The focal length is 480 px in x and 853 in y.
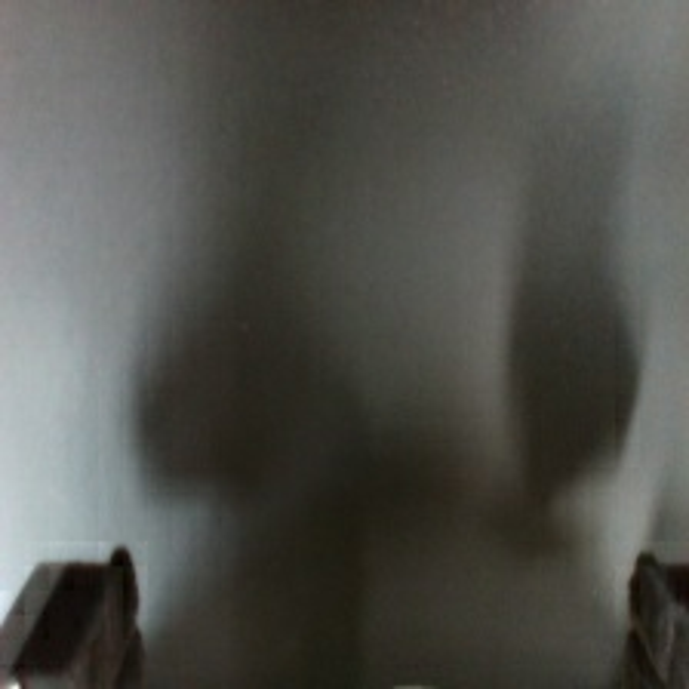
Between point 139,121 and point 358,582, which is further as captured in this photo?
point 358,582

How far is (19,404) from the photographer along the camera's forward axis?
0.082 meters

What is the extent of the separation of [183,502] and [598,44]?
8.0 centimetres

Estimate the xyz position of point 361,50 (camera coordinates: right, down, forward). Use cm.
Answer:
(0.2, -2.3, 6.8)

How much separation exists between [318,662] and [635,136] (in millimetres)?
80

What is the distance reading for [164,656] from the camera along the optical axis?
100 millimetres

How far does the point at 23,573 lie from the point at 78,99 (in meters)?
0.055

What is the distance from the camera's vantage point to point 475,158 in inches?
2.89

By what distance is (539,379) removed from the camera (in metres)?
0.085

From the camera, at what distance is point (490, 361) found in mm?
84

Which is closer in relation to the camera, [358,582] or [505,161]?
[505,161]

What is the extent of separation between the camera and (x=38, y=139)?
0.229 ft

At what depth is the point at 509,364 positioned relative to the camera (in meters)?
0.084

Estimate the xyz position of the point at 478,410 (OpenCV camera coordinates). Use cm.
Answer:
(2.3, 0.7, 8.6)

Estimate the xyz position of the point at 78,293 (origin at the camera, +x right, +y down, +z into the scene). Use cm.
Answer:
(-4.3, -0.4, 7.7)

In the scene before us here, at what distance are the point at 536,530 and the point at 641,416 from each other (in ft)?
0.072

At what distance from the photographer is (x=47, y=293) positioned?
7.7 cm

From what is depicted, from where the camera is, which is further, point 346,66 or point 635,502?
point 635,502

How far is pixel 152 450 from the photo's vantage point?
0.086 meters

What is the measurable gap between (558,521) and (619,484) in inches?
0.46
